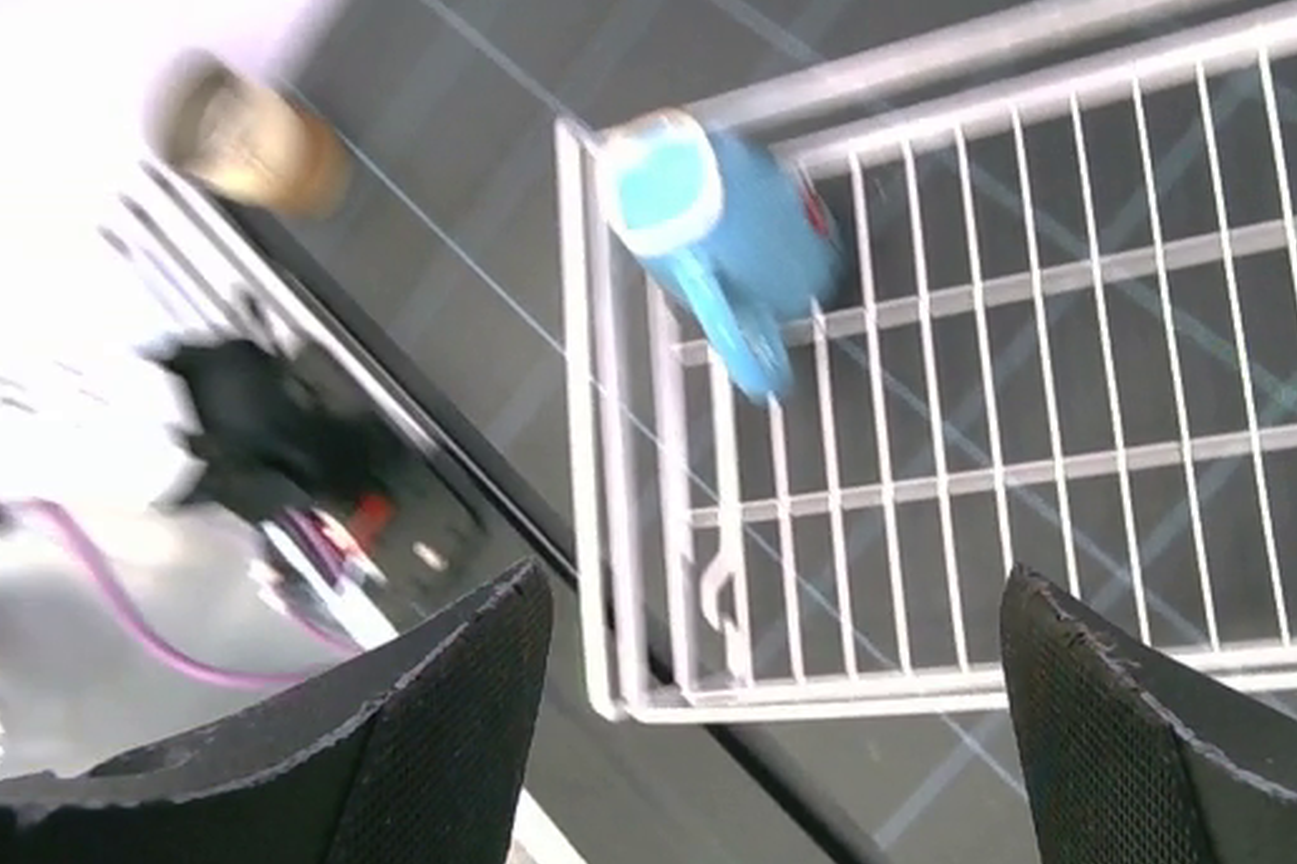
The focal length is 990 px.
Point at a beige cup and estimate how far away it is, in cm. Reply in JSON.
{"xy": [225, 132], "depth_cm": 58.6}
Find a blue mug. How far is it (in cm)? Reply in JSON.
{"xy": [729, 233], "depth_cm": 39.9}
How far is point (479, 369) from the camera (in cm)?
60.2
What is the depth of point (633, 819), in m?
0.532
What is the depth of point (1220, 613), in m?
0.442
